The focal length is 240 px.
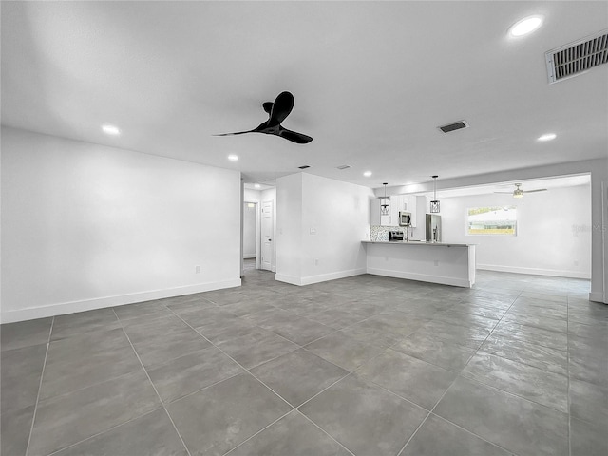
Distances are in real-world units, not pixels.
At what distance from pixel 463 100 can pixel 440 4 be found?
1.42 m

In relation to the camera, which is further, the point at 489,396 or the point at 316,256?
the point at 316,256

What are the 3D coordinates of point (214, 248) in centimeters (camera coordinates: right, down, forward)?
(-198, 45, 538)

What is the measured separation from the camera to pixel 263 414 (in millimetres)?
1684

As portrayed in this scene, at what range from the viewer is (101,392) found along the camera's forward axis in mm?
1918

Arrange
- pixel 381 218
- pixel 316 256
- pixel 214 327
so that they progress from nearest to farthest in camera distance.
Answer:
pixel 214 327 → pixel 316 256 → pixel 381 218

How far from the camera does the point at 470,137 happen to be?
364 centimetres

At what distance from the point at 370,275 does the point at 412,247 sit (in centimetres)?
144

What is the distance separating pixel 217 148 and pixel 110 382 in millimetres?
3417

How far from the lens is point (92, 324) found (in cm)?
333

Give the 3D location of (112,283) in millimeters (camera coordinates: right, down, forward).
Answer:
(-3244, 942, 4141)

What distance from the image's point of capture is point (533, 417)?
1.67 metres

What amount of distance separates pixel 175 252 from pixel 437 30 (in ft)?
16.5

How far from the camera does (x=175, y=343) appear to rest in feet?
9.09

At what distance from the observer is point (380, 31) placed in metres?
1.73

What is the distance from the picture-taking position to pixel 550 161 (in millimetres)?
4785

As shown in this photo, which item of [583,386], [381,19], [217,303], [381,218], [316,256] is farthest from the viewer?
[381,218]

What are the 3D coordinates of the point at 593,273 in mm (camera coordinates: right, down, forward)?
(5541, 864, 4680)

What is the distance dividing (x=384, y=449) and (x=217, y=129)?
370cm

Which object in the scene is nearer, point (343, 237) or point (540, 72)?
point (540, 72)

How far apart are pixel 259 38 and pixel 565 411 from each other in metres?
3.46

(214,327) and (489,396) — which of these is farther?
(214,327)

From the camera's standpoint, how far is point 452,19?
5.30ft
